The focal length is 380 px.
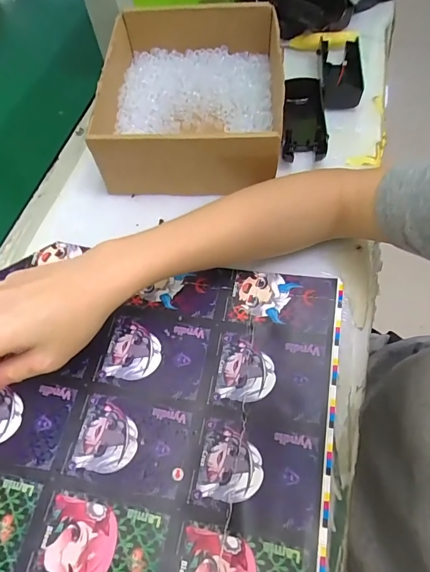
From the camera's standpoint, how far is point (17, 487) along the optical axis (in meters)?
0.264

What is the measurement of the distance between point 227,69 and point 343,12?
0.152m

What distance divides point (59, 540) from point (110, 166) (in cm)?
29.5

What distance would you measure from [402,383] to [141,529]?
0.719ft

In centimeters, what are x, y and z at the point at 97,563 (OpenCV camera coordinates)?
(-7.4, 17.6, 24.1)

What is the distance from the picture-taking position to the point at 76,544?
9.68 inches

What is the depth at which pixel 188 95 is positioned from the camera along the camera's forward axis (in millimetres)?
430

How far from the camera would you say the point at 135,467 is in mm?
268

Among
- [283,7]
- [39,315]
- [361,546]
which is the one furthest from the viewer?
[283,7]

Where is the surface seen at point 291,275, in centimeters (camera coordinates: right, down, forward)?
(6.4, -0.9, 31.6)

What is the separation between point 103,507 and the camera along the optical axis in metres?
0.256

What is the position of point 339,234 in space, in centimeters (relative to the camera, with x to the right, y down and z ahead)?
(10.2, -4.3, 31.3)

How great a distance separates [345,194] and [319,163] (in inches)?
3.97

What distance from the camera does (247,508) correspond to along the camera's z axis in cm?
25.2

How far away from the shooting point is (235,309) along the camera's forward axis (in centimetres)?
31.2

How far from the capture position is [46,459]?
0.272 meters

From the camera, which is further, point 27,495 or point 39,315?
point 27,495

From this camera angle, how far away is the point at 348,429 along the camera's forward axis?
0.274 metres

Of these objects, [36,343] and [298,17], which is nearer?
[36,343]

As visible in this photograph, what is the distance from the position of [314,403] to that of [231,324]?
0.086 m

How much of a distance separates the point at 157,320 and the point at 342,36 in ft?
1.347

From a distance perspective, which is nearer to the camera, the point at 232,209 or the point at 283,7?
the point at 232,209

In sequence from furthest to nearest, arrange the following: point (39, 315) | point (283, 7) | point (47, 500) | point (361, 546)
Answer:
point (283, 7) > point (361, 546) > point (47, 500) > point (39, 315)
